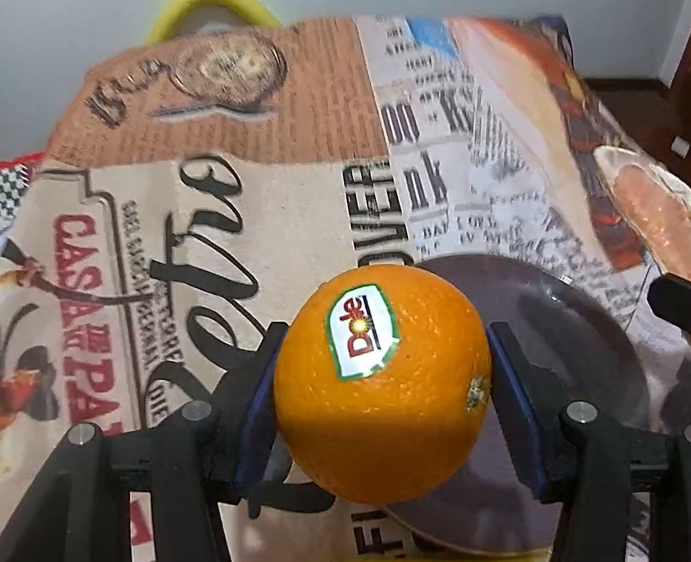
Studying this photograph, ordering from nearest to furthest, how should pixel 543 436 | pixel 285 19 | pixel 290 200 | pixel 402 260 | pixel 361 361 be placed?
1. pixel 543 436
2. pixel 361 361
3. pixel 402 260
4. pixel 290 200
5. pixel 285 19

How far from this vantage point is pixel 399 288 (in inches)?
4.23

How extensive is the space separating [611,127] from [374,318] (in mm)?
450

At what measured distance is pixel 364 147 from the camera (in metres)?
0.35

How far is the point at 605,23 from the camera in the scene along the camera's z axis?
120.8 centimetres

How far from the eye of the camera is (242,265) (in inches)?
11.10

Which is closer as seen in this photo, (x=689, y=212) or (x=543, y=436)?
(x=543, y=436)

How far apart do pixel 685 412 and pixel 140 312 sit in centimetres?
37.9

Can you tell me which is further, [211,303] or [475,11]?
[475,11]

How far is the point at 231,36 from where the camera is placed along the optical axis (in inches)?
16.38

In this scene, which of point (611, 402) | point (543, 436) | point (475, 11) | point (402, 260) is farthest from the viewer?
point (475, 11)

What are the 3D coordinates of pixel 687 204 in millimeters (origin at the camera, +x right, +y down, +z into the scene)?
(139, -27, 125)

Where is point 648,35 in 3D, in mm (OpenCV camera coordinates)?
(1397, -1107, 1282)

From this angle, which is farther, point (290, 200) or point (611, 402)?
point (290, 200)

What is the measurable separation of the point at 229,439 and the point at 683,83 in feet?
7.71

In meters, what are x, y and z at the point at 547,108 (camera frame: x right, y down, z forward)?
(0.203, -0.171, 0.354)

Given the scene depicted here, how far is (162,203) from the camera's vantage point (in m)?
0.30

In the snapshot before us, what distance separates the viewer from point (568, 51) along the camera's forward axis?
1083mm

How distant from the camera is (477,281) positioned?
0.26 meters

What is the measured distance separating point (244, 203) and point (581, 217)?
0.896ft

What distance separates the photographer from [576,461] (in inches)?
2.61

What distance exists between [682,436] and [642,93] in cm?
226.6
